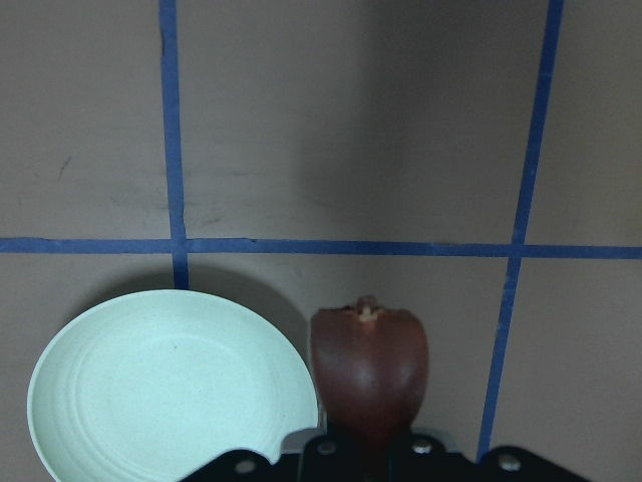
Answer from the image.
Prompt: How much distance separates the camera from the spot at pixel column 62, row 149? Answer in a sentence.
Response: From the viewpoint of this photo, the spot at pixel column 62, row 149 is 295 mm away.

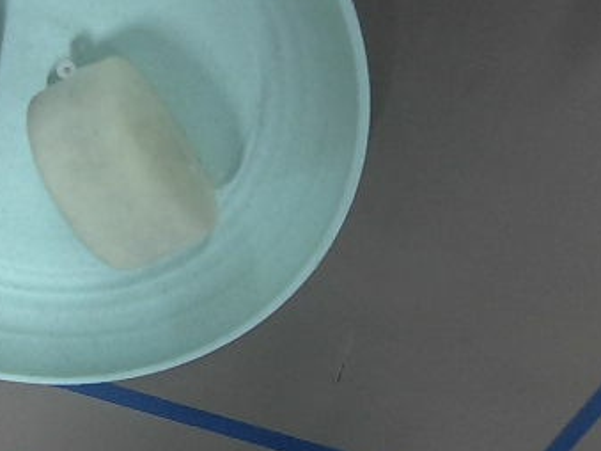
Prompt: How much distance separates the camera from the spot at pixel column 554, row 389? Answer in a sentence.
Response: From the viewpoint of this photo, the spot at pixel column 554, row 389 is 336 mm away.

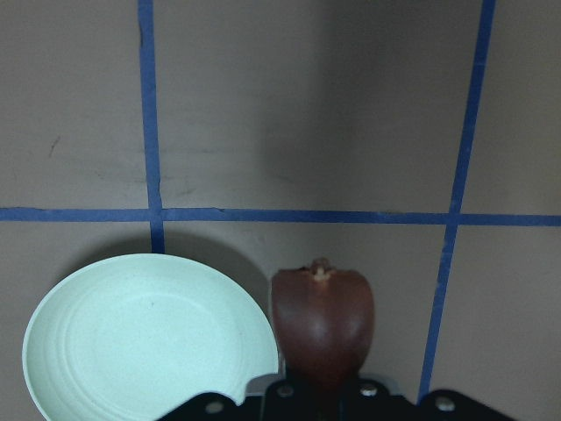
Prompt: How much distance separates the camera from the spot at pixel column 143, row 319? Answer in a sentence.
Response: From the viewpoint of this photo, the spot at pixel column 143, row 319 is 335 mm away.

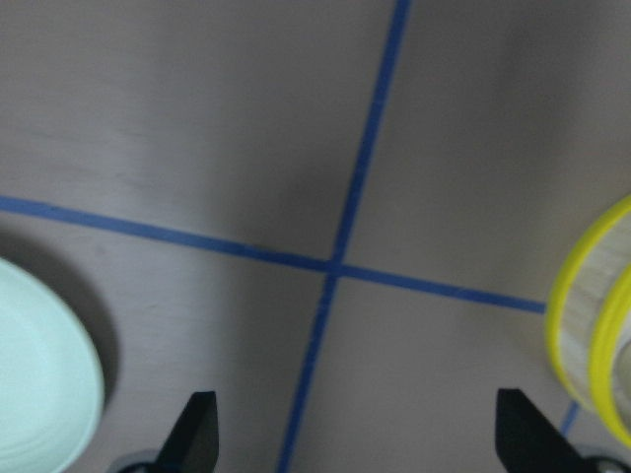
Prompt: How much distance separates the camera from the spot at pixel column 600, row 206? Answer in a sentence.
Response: From the viewpoint of this photo, the spot at pixel column 600, row 206 is 342 mm away.

